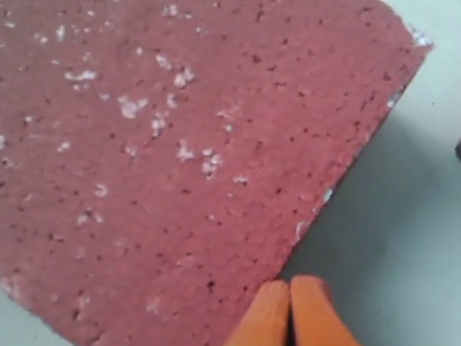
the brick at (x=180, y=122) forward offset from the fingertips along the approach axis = 1.9 centimetres
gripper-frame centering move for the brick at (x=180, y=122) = 2.9 centimetres left, 4.5 centimetres up
